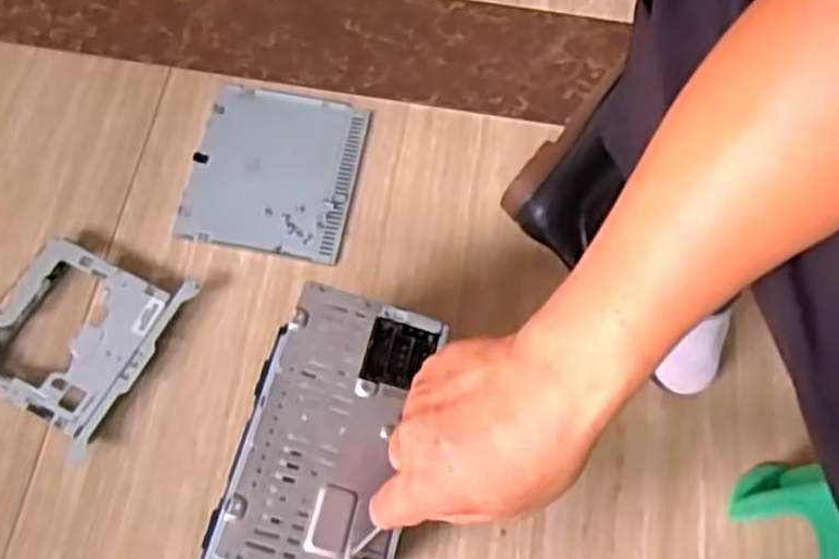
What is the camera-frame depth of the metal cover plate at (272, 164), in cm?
81.4
